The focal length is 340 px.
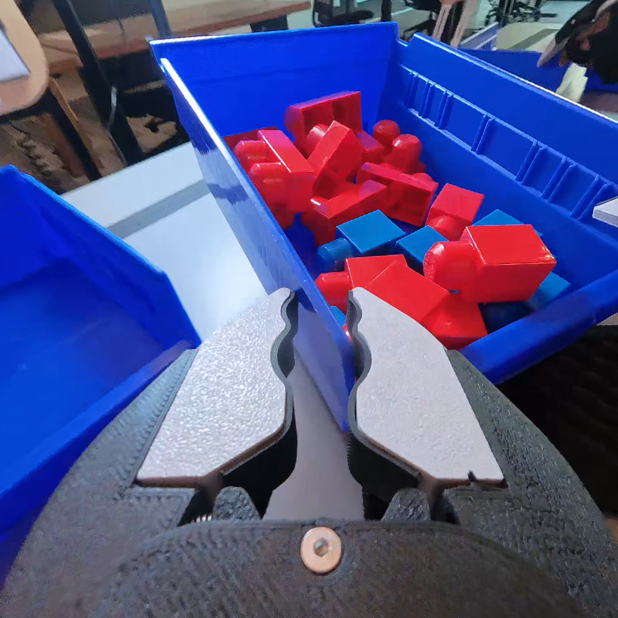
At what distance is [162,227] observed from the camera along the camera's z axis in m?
0.443

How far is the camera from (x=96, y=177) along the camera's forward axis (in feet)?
5.883

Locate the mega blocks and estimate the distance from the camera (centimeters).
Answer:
(379, 189), 25.9 centimeters

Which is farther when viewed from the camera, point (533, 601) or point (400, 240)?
point (400, 240)

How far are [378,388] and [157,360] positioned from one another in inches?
7.32

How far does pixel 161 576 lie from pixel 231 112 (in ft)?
1.046

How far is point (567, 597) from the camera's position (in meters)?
0.044

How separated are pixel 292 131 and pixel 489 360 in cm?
24.2

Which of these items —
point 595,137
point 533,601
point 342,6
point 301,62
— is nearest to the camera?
point 533,601

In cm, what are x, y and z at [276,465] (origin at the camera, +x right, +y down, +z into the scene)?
(-0.7, 3.3, 7.2)

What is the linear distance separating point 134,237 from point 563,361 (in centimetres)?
46.0

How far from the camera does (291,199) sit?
9.59 inches

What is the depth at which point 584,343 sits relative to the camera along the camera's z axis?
0.781 ft

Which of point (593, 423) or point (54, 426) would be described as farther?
point (54, 426)

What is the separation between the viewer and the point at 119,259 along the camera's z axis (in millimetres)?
253

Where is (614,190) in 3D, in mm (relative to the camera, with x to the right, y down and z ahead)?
(174, -68, 189)

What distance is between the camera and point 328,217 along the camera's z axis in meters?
0.239

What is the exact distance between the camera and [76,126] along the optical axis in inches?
74.98

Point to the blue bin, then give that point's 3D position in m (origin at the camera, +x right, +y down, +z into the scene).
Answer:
(490, 127), at (0.130, -0.130, 0.242)
